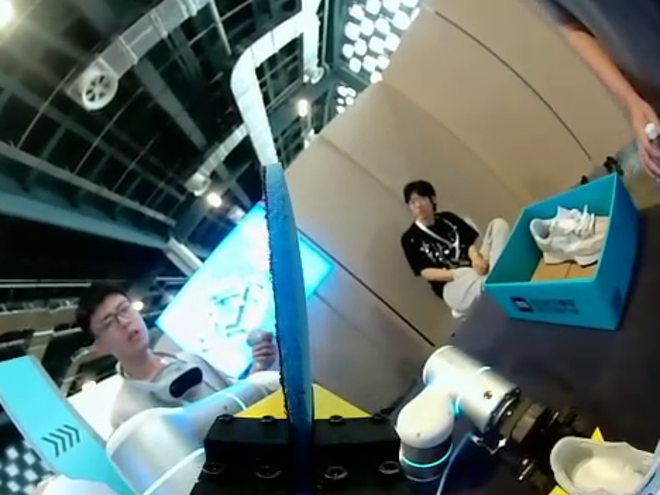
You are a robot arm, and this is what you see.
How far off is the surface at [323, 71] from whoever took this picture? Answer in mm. 6281 mm.
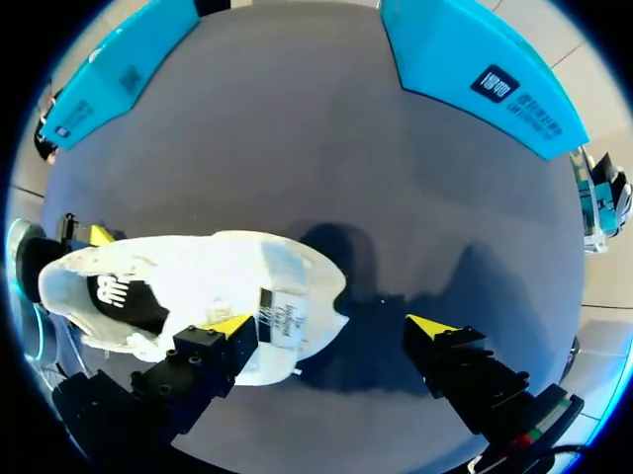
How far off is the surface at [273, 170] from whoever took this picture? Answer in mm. 172 mm.
